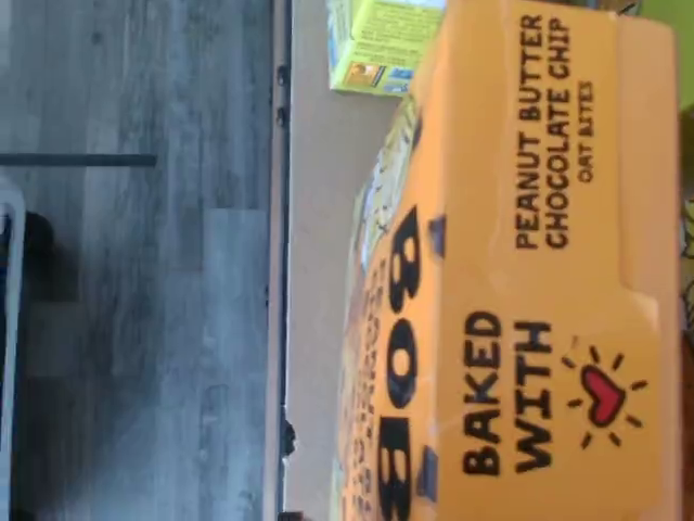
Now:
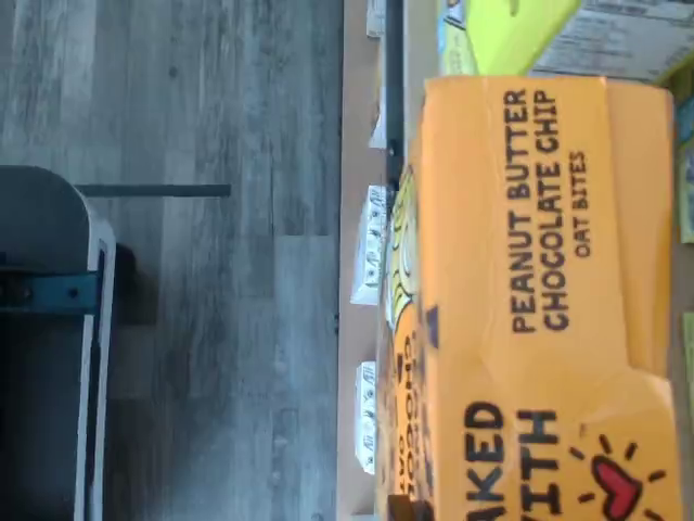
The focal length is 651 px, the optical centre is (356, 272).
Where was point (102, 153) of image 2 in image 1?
[19, 120]
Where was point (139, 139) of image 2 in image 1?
[59, 106]
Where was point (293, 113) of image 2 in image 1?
[223, 82]
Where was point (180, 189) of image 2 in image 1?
[103, 159]
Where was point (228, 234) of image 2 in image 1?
[154, 207]
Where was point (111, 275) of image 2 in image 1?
[19, 239]
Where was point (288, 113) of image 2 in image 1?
[218, 82]
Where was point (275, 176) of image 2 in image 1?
[204, 147]
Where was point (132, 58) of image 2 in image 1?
[53, 22]
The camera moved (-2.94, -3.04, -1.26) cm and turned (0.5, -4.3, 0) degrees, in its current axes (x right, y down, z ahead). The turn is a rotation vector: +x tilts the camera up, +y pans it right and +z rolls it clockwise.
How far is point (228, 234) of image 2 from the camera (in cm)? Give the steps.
Match in image 1: (154, 207)
Lens distortion: small
Corrected for the turn = (154, 207) rotated by (-0.5, 4.3, 0) degrees = (207, 214)
Parallax in x = 207 − 228 = -21 px
Pixels from centre = 207 − 356 = -149 px
Depth = (focal length × move right − pixels from centre × move ahead) ÷ parallax = (651 × (-2.94) − (-149) × (-1.26)) ÷ (-21) = (-1913.94 − 187.74) ÷ (-21) = -2101.68 ÷ (-21) = 100.1 cm
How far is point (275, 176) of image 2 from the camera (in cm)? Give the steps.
Match in image 1: (204, 147)
Lens distortion: small
Corrected for the turn = (204, 147) rotated by (-0.5, 4.3, 0) degrees = (255, 155)
Parallax in y = 155 − 176 = -21 px
Pixels from centre = 155 − 272 = -117 px
Depth = (focal length × move down − pixels from centre × move ahead) ÷ parallax = (651 × (-3.04) − (-117) × (-1.26)) ÷ (-21) = (-1979.04 − 147.42) ÷ (-21) = -2126.46 ÷ (-21) = 101.3 cm
